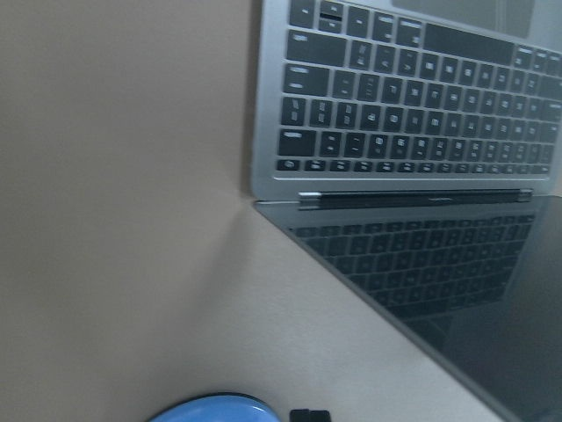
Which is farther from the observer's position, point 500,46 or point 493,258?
point 500,46

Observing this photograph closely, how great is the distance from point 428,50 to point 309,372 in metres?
0.247

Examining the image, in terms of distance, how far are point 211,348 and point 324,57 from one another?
0.198 m

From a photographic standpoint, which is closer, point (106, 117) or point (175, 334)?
point (106, 117)

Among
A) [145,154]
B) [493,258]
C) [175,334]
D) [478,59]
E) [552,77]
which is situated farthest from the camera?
[552,77]

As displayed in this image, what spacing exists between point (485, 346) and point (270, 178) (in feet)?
0.509

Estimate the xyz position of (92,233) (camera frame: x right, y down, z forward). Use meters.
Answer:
(-0.102, 0.011, 0.220)

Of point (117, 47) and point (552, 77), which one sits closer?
point (117, 47)

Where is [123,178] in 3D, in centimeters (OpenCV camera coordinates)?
(-8.5, -1.9, 22.0)

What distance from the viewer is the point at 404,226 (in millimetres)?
238

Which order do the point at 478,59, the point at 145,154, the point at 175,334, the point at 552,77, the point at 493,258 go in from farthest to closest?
the point at 552,77, the point at 478,59, the point at 175,334, the point at 145,154, the point at 493,258

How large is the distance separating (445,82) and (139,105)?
0.208 meters

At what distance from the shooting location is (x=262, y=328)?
0.283m

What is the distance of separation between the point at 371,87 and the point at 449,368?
19.5 centimetres

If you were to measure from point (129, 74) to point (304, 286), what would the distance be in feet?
0.572

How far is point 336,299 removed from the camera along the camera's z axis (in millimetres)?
306

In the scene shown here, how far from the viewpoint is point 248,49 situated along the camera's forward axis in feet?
0.760

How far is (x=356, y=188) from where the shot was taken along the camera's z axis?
27.9 centimetres

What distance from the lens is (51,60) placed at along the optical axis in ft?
0.633

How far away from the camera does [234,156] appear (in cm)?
24.3

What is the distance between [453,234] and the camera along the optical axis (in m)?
0.233

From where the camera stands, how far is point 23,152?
0.197 m

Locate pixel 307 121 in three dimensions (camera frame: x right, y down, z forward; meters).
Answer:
(0.016, -0.056, 0.251)
